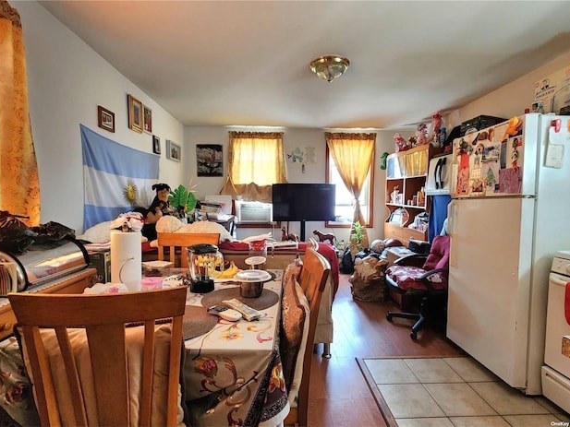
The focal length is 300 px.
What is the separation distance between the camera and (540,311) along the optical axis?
179 cm

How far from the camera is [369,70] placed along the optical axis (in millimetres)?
2615

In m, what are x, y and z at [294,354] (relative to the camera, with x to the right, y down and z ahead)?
(0.04, 0.54, 1.15)

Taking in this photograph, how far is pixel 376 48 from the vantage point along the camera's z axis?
2.23 m

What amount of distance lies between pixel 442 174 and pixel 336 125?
6.39 feet

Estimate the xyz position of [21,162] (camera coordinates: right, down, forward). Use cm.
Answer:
(-139, -27, 160)

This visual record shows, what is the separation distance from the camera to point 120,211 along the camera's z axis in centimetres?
283

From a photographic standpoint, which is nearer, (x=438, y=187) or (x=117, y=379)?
(x=117, y=379)

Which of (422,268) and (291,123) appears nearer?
(422,268)

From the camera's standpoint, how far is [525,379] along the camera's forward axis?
1800 mm

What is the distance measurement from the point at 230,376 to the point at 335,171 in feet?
14.9

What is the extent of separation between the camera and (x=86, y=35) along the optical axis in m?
2.13

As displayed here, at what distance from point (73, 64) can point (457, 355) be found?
3546mm

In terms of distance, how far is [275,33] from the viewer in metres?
2.04

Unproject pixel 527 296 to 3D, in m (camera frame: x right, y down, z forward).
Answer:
(1.45, 0.50, 1.78)

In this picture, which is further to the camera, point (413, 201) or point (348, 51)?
point (413, 201)

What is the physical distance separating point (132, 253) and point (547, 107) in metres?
2.76

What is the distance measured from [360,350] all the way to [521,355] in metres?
1.04

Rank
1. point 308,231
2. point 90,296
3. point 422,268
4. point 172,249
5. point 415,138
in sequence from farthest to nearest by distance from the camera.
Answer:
1. point 308,231
2. point 415,138
3. point 422,268
4. point 172,249
5. point 90,296

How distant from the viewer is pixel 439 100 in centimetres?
342

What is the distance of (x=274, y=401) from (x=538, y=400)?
1.84 m

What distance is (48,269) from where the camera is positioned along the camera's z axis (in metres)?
1.26

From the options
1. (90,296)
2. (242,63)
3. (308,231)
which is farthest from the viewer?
(308,231)
